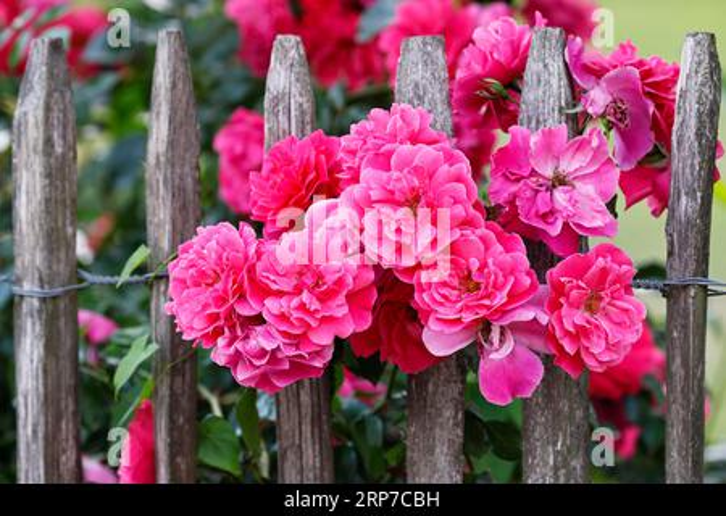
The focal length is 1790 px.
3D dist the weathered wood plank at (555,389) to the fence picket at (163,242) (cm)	29
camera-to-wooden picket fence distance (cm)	123
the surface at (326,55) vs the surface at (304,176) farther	surface at (326,55)
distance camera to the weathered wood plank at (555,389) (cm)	119
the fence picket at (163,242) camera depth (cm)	125
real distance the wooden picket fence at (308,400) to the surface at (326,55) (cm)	47
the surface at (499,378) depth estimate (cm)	110
